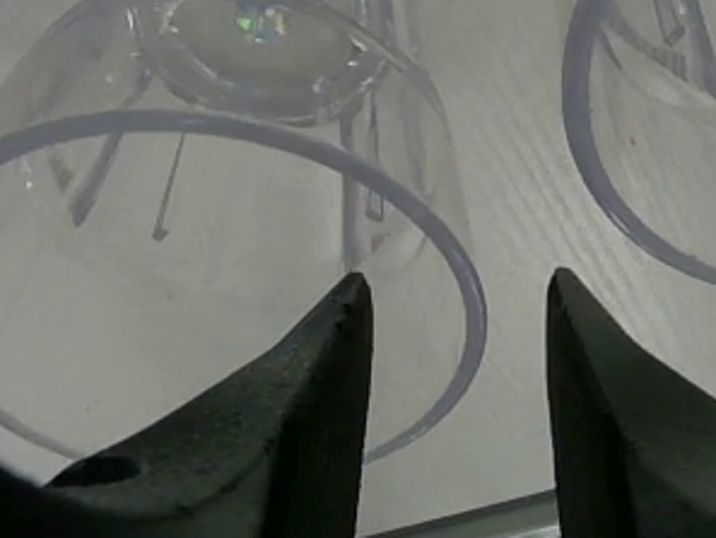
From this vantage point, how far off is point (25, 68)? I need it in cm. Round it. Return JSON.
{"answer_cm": 21}
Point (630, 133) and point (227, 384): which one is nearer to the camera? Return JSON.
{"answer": "point (227, 384)"}
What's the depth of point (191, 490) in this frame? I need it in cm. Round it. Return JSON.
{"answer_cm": 7}
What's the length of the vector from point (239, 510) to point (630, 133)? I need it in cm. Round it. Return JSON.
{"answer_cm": 18}
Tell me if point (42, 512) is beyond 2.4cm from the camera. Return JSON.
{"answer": true}
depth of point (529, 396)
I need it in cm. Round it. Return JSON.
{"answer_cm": 31}
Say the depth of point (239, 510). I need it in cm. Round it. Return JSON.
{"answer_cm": 7}
